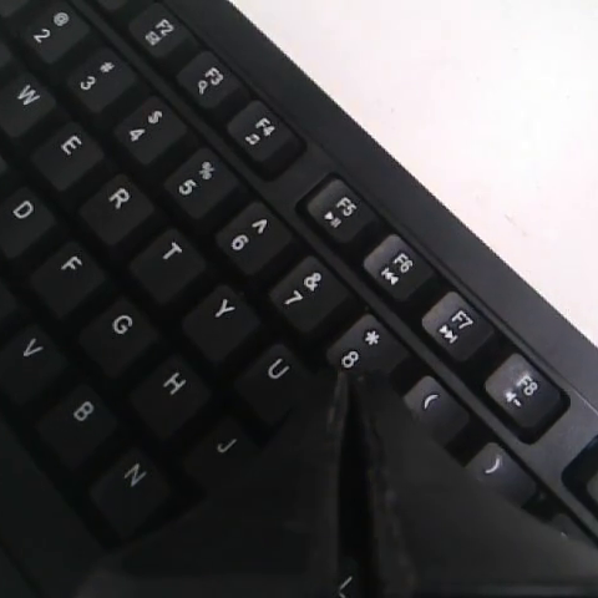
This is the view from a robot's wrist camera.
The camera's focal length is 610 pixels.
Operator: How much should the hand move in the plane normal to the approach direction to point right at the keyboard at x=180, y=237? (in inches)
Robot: left by 1.6 / up by 1.2
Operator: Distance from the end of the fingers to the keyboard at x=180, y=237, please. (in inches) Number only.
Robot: 2.5
